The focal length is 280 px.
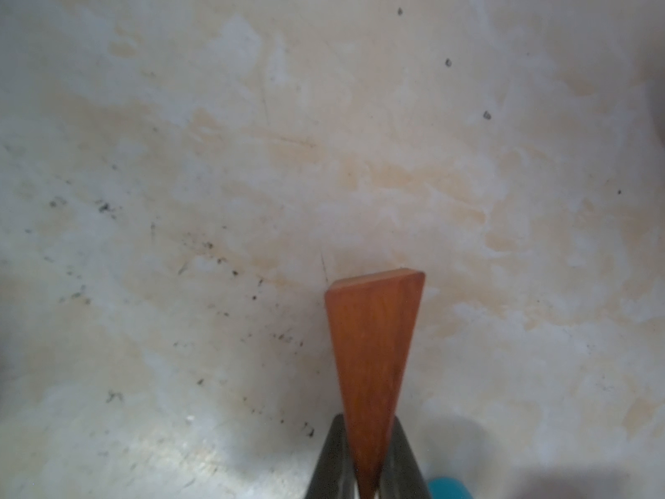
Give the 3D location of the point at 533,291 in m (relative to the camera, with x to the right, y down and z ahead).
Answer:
(0.079, 0.016, 0.103)

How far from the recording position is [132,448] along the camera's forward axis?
0.09 meters

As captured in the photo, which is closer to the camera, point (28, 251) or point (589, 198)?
point (28, 251)

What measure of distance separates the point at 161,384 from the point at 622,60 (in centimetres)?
20.3

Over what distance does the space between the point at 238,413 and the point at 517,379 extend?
104mm

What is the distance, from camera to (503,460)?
0.332 ft

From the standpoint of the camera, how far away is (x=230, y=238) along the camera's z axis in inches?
3.50

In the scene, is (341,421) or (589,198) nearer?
(341,421)

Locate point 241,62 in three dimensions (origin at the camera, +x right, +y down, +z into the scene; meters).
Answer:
(-0.026, -0.052, 0.089)

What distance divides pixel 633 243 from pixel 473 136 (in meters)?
0.09

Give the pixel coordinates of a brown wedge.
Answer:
(374, 336)

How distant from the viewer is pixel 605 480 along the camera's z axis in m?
0.11

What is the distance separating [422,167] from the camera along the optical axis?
97mm

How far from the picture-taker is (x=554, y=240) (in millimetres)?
104

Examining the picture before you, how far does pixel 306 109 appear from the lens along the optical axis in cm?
9.2

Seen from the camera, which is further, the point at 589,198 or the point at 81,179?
the point at 589,198

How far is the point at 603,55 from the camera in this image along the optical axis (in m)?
0.11

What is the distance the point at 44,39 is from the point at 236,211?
6.1cm
